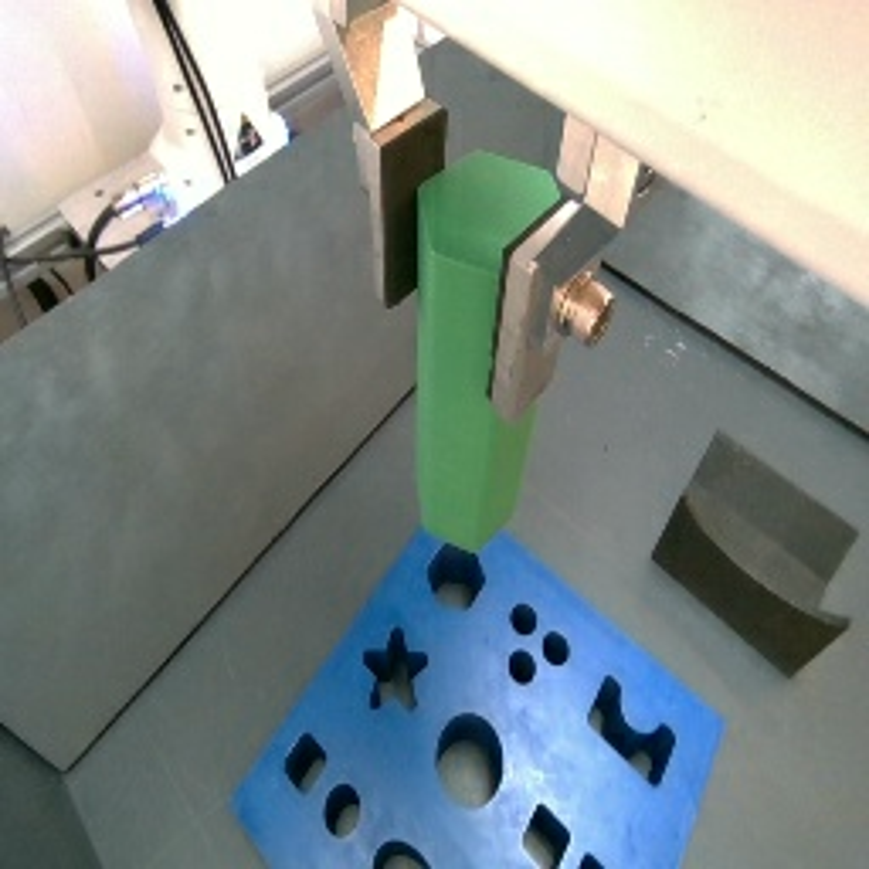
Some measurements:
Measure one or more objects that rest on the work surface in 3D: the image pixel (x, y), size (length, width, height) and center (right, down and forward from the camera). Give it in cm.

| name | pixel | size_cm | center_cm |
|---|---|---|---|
| dark gray curved block | [745, 541] | [11.8, 11.1, 6.5] | [26.3, 6.4, 43.3] |

